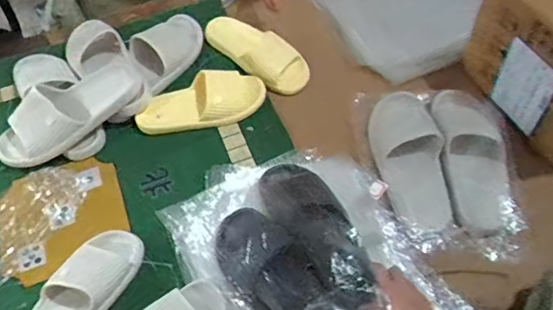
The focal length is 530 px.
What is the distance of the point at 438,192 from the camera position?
2.878 ft

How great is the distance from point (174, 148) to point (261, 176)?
0.581 feet

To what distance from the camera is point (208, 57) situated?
3.505 feet

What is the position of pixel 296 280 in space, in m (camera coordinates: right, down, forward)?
(0.028, 0.176, 0.734)

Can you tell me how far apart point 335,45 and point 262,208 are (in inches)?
16.71

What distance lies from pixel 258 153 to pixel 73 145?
32.7 cm

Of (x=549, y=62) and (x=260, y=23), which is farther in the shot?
(x=260, y=23)

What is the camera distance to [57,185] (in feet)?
2.92

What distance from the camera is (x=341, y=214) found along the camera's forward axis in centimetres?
79.7

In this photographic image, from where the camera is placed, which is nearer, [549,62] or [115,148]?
[549,62]

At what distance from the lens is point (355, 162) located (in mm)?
901

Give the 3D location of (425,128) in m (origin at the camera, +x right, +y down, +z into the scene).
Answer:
(0.254, -0.046, 0.895)

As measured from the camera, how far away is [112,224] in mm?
875

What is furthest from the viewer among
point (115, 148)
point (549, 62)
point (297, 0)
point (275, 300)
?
point (297, 0)

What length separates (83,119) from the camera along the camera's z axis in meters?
0.93

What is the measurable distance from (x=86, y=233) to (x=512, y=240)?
67.2cm

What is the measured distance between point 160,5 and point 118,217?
570mm

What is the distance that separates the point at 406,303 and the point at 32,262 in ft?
1.90

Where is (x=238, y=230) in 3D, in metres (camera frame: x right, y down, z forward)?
(-0.056, 0.111, 0.771)

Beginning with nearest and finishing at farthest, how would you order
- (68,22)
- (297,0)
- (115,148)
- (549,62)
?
(549,62) → (115,148) → (297,0) → (68,22)

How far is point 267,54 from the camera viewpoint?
991 millimetres

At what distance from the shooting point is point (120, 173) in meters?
0.92

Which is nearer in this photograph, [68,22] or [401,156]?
[401,156]
